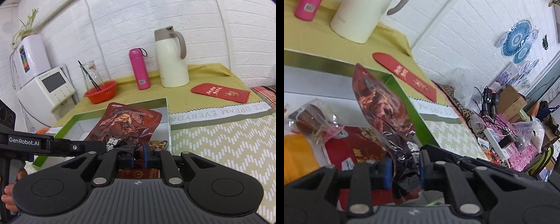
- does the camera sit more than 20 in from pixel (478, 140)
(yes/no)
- yes
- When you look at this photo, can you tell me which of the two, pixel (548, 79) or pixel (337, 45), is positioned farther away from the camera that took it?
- pixel (548, 79)
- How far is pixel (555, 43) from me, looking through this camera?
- approx. 58.1 in
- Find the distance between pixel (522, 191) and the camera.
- approx. 2.6 in
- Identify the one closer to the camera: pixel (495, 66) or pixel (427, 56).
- pixel (427, 56)
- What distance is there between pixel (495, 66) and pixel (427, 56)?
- approx. 24.4 in
